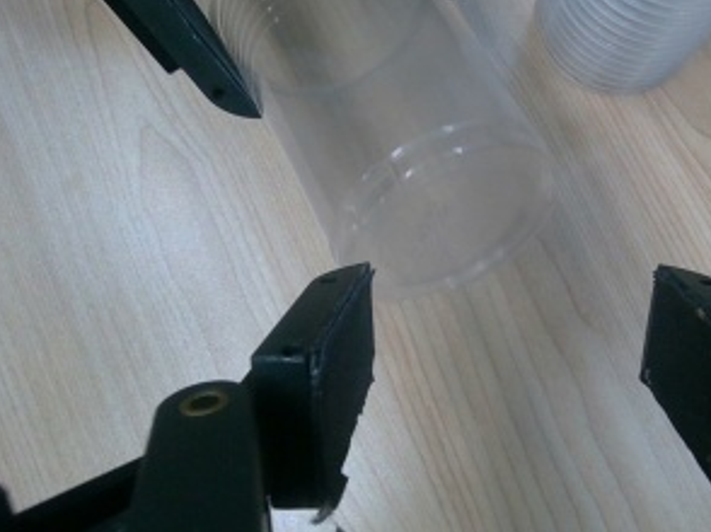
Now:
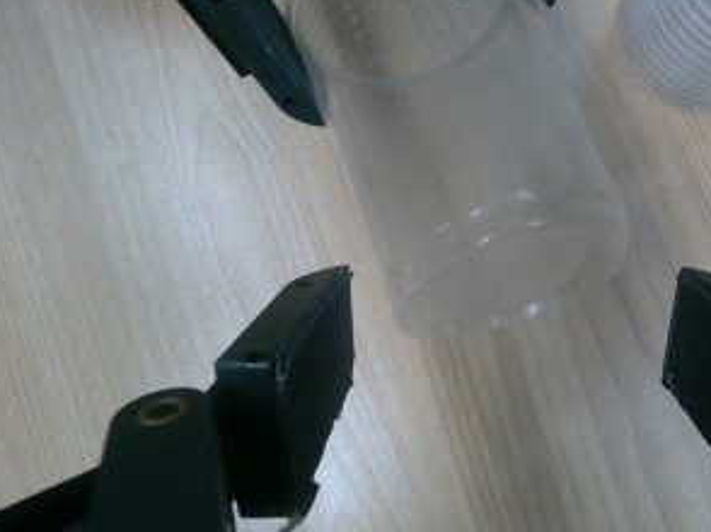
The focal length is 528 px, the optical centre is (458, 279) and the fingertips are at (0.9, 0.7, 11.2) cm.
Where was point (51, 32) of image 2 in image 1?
out of view
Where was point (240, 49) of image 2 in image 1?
[165, 36]
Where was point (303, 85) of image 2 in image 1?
[233, 77]
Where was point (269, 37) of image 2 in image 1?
[195, 27]
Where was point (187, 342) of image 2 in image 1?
[141, 347]
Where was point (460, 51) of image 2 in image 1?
[387, 50]
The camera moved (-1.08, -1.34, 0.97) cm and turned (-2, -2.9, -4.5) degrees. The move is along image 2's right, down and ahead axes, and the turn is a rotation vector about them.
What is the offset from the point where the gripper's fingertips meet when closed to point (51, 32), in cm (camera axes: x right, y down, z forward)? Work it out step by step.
In image 1: out of view, so can't triangulate
Estimated depth ≈ 20.0 cm
Right of the camera ≈ -15.6 cm
Down from the camera ≈ -9.5 cm
Offset = (right, down, depth) − fingertips = (-15.6, -9.5, 20.0) − (0.9, 0.7, 11.2) = (-16.5, -10.2, 8.8) cm
Between the fingers? no
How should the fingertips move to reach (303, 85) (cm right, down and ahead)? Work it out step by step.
In image 1: (233, 77)
Lens distortion: small
With the camera's turn undone = (233, 77) rotated by (2, 2.9, 4.5) degrees = (278, 44)
Disparity in y = 44 − 85 = -41 px
Pixels from centre = 44 − 279 = -235 px
Depth = (focal length × move down − pixels from centre × move ahead) ÷ disparity = (528 × (-1.34) − (-235) × 0.97) ÷ (-41) = (-707.52 − (-227.95)) ÷ (-41) = -479.57 ÷ (-41) = 11.7 cm
Right of the camera = (x − centre x) × depth ÷ focal length = (303 − 458) × 11.7 ÷ 528 = -3.4 cm
Down from the camera = (y − centre y) × depth ÷ focal length = (85 − 279) × 11.7 ÷ 528 = -4.3 cm
Offset = (right, down, depth) − fingertips = (-3.4, -4.3, 11.7) − (0.9, 0.7, 11.2) = (-4.3, -5.0, 0.5) cm
Between the fingers? no
